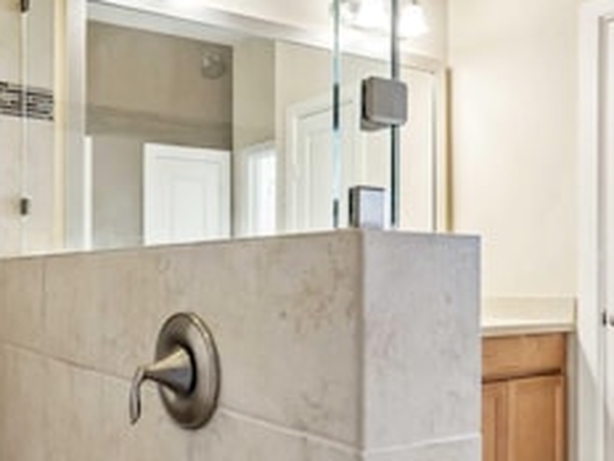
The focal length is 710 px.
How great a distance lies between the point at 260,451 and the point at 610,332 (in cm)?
229

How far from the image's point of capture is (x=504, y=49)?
3.21 m

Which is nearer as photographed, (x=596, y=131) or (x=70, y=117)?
(x=70, y=117)

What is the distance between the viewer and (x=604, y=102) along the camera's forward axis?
2.89 meters

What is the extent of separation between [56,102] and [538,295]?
2.08 metres

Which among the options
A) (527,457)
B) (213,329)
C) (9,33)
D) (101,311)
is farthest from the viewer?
(527,457)

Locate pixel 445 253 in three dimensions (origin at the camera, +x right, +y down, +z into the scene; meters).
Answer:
(0.14, 0.03, 0.80)

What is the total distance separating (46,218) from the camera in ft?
5.68

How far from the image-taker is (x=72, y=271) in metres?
1.28

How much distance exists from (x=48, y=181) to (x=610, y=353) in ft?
6.88

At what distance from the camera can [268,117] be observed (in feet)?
3.81

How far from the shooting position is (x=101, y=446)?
3.78ft

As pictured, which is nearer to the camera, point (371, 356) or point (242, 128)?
point (371, 356)

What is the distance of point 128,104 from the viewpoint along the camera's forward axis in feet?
5.13

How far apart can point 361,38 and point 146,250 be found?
431 millimetres

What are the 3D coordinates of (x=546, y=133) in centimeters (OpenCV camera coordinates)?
(88, -36, 305)

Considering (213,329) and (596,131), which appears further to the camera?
(596,131)

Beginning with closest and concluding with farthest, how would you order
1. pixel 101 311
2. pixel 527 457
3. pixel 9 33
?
pixel 101 311 < pixel 9 33 < pixel 527 457

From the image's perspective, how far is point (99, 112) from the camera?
1.62 meters

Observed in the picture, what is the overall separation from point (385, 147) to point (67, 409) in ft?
2.62

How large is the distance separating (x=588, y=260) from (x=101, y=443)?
7.22 ft

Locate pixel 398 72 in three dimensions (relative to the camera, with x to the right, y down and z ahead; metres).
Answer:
(0.10, -0.19, 0.95)

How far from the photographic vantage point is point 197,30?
5.21ft
